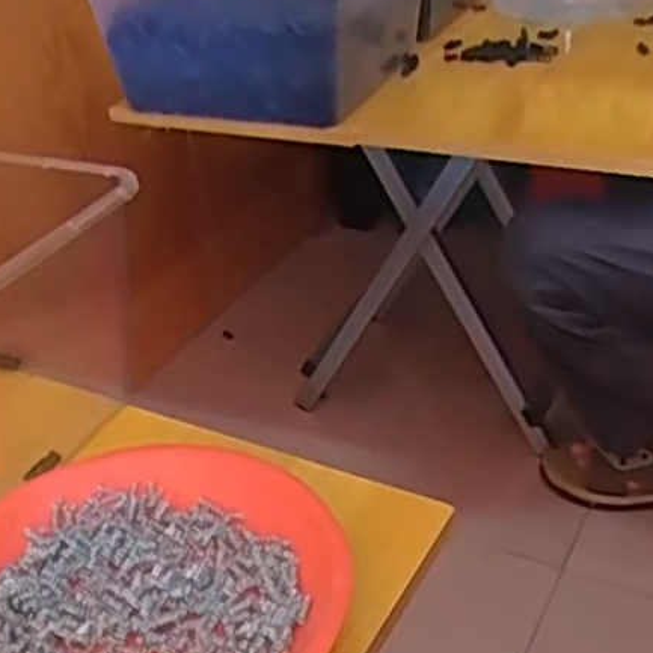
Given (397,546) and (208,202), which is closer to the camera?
(397,546)

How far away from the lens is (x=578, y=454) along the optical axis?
1254mm

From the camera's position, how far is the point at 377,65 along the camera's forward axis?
1149 mm

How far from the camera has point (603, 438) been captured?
1217 millimetres

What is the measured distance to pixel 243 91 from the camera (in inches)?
39.14

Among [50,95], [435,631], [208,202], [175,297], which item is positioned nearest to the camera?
[435,631]

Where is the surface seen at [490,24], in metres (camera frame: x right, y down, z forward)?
(0.196, -0.359, 1.191)

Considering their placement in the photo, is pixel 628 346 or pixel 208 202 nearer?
pixel 628 346

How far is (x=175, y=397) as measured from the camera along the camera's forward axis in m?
1.691

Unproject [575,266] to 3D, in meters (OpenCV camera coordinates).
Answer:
(0.232, -0.056, 0.927)

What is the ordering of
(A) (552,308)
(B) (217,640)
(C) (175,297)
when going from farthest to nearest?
1. (C) (175,297)
2. (A) (552,308)
3. (B) (217,640)

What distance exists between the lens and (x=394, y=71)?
3.731ft

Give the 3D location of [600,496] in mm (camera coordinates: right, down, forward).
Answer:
(343, 214, 1234)

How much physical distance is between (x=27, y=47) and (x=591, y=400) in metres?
0.790

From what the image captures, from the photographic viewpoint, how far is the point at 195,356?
1.672 meters

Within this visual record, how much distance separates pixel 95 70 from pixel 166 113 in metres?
0.253

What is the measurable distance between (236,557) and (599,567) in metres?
0.793

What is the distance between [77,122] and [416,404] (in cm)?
67.9

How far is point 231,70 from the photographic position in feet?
3.227

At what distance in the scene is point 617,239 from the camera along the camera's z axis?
919 millimetres

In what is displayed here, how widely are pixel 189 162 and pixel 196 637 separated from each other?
102.2 cm

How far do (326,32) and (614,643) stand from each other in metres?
0.715

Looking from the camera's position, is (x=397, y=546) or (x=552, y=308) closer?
(x=397, y=546)
